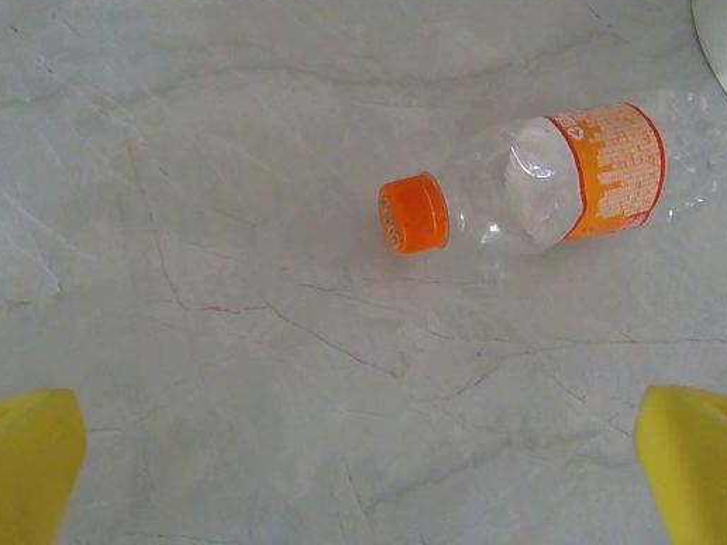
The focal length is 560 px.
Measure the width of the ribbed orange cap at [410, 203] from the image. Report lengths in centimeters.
2.7 cm.
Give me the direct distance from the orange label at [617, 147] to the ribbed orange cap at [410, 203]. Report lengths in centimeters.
8.7 cm.
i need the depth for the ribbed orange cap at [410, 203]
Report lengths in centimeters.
21.6 cm.
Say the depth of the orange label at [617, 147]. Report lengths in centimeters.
22.0 cm.
